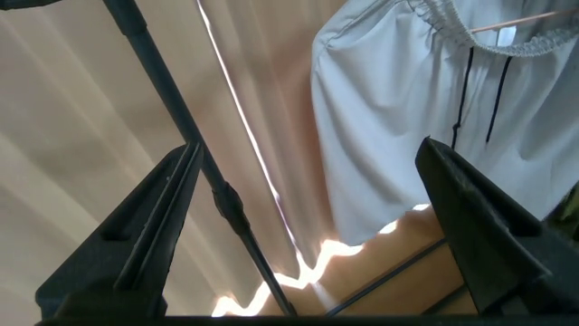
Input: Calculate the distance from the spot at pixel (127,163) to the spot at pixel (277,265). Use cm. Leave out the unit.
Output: 60.4
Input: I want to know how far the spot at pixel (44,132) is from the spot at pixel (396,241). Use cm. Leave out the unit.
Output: 107.0
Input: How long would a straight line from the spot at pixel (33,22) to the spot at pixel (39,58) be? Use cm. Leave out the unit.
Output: 4.7
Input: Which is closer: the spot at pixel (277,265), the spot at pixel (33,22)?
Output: spot at pixel (33,22)
